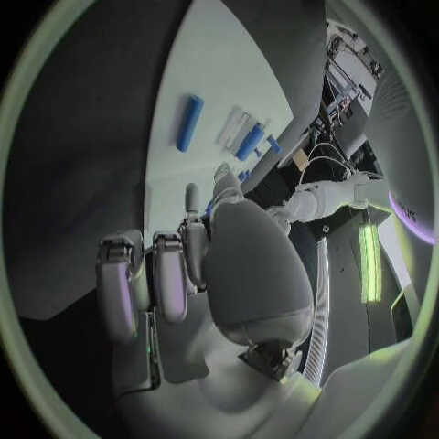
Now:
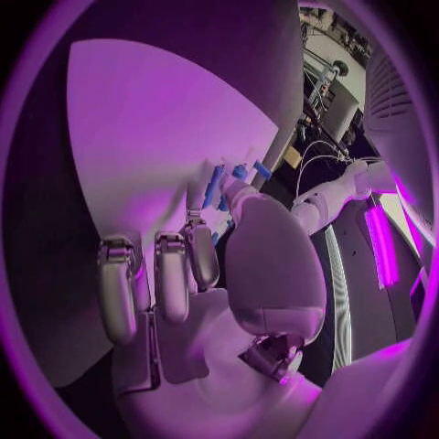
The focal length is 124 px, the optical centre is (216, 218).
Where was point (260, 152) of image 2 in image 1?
[276, 128]
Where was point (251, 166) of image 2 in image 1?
[265, 138]
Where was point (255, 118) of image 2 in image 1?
[277, 94]
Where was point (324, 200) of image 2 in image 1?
[323, 194]
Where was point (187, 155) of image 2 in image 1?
[229, 94]
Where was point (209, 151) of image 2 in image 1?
[242, 100]
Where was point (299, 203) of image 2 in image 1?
[300, 190]
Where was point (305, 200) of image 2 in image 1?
[306, 189]
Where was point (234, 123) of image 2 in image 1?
[263, 89]
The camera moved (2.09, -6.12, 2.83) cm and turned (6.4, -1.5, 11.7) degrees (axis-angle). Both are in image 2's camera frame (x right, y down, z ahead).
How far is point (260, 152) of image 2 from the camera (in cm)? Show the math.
Same point in image 1: (276, 128)
Lens distortion: too large to triangulate
Depth: about 25.4 cm
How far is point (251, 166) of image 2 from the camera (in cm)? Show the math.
Same point in image 1: (265, 138)
Lens distortion: too large to triangulate
Depth: about 25.6 cm
